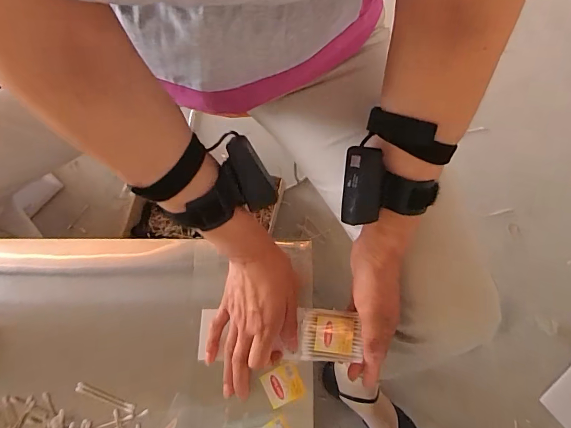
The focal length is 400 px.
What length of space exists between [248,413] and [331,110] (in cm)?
35.7

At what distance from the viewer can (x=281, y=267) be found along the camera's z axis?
16.56 inches

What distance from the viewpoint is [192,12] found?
31.6cm

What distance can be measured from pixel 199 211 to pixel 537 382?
882 mm

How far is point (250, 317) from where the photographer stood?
0.42m

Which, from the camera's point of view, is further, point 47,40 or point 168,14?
point 168,14

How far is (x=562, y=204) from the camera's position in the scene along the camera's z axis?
1.13 meters

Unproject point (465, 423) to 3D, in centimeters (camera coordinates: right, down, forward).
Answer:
(40.5, 47.0, 89.2)

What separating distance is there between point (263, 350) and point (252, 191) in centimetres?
17.2

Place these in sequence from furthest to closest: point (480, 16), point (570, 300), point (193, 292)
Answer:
point (570, 300), point (193, 292), point (480, 16)

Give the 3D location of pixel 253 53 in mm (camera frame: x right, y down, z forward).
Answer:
(-27, -140, 344)

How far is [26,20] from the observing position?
23.2 cm

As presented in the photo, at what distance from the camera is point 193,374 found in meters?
0.47

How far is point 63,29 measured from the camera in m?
0.25

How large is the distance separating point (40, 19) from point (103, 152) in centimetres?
8.8

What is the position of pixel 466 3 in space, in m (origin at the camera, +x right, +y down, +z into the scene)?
(0.126, -0.147, 0.276)

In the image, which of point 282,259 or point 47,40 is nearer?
point 47,40

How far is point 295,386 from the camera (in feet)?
1.50

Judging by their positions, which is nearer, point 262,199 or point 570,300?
point 262,199

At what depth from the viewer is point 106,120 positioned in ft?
0.92

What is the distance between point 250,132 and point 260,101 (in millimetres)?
593

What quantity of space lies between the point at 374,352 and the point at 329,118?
0.26 metres

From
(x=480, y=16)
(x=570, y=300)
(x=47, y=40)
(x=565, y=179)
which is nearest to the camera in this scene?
(x=47, y=40)
